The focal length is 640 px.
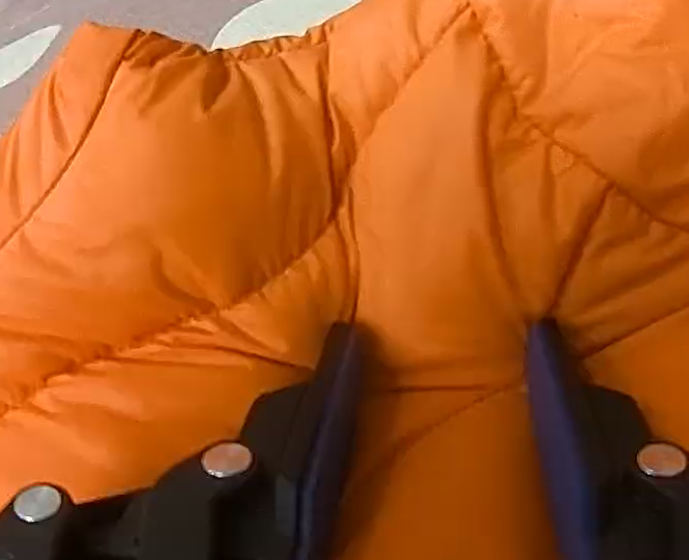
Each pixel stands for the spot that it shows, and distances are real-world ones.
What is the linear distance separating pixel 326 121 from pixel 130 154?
4.0 centimetres

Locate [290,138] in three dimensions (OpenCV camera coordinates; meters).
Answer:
(-0.011, -0.027, 0.121)

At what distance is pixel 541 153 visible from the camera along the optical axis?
11.5 cm

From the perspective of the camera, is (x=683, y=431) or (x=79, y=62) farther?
(x=79, y=62)

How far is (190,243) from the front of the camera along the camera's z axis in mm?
112

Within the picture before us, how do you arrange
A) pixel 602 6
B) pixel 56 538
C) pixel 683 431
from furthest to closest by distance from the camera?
pixel 602 6, pixel 683 431, pixel 56 538

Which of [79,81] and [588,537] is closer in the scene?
[588,537]

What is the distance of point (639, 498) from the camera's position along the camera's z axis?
7.1 centimetres

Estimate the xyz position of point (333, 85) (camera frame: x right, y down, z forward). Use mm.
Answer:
(-3, -40, 128)

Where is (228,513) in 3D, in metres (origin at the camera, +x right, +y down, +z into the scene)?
(-0.015, 0.029, 0.076)

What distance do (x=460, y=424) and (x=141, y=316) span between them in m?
0.06

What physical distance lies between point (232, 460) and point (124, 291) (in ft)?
0.14

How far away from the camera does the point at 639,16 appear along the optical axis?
111 mm

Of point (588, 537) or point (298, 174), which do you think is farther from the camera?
point (298, 174)

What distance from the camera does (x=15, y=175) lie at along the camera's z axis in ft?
0.38

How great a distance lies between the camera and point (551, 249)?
113 mm

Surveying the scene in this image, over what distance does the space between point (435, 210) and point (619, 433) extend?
5.3cm

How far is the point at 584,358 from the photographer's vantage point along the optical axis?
4.33 inches

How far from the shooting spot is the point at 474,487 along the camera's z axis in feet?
0.32

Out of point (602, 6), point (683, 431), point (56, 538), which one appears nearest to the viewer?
point (56, 538)

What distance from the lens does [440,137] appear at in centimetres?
11.8

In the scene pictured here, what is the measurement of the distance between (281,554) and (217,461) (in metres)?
0.02
